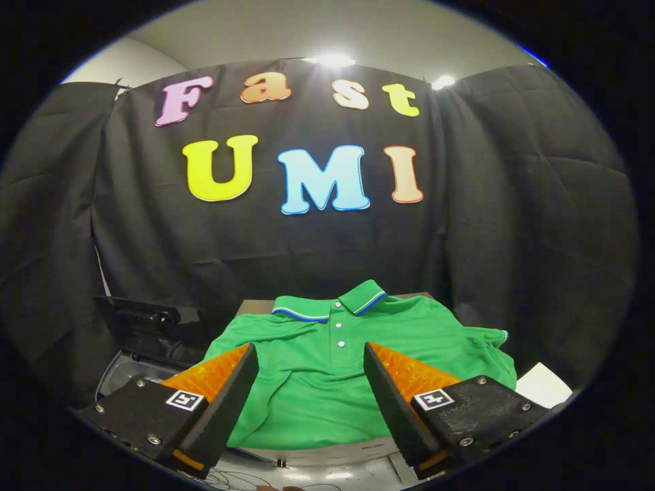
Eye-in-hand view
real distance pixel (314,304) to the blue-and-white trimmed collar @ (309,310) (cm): 2.1
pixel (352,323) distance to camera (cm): 32.3
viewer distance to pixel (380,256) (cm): 97.6
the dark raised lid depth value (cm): 36.8
